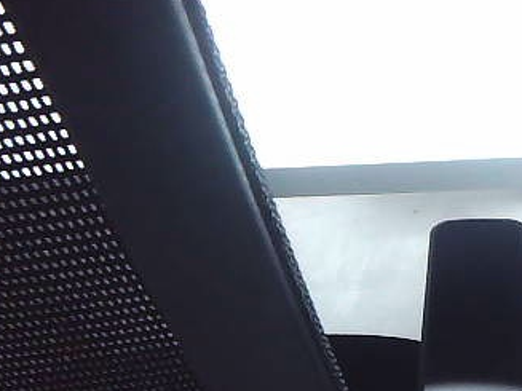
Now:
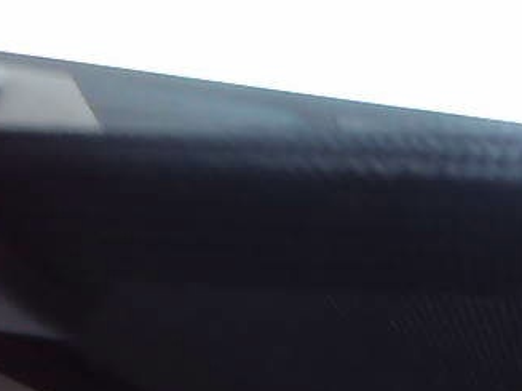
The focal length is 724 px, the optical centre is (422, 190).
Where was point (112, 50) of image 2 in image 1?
out of view
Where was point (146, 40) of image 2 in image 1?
out of view
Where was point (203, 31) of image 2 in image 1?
out of view
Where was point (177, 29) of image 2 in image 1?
out of view
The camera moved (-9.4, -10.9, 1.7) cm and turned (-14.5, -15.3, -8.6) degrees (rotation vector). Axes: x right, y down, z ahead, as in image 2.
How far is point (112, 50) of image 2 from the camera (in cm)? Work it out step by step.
Same point in image 1: out of view, so can't triangulate
Depth by eye ≈ 65.5 cm
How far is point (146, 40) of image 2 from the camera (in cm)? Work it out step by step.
Same point in image 1: out of view, so can't triangulate
Depth by eye ≈ 65.8 cm
